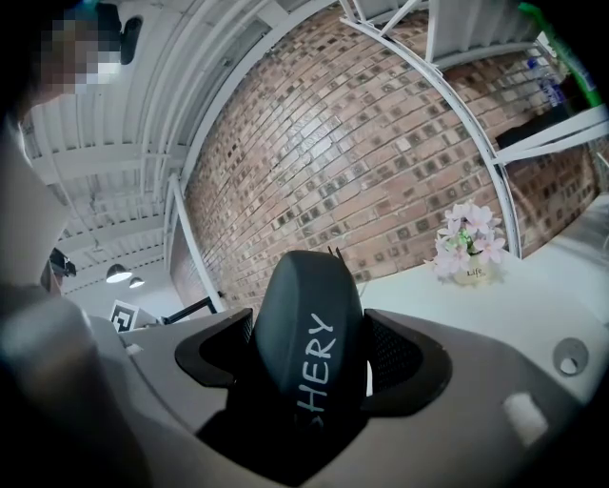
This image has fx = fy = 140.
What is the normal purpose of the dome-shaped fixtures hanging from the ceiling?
They are normally used to light the room.
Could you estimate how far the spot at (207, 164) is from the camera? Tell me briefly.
110.0 cm from the camera.
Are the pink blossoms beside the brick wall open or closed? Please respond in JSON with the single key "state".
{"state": "open"}
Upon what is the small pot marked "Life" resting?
The white tabletop
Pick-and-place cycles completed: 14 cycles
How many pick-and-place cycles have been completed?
14 cycles
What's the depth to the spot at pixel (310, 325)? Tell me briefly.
Around 6.2 cm.
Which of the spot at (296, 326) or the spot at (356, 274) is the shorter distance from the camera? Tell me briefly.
the spot at (296, 326)
